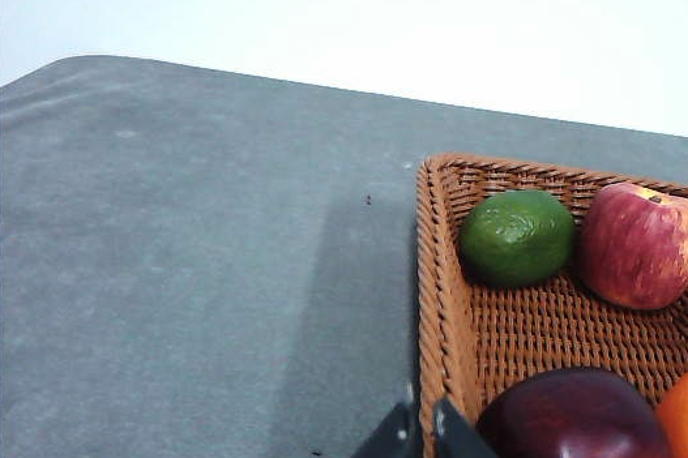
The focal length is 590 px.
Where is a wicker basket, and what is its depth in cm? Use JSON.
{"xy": [486, 338], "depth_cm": 32.2}
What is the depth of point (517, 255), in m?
0.337
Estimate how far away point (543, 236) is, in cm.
34.2
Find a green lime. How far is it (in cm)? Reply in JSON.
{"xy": [518, 234], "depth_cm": 33.6}
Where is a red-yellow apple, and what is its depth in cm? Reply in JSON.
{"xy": [642, 236], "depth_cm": 32.9}
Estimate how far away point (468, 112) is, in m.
0.703
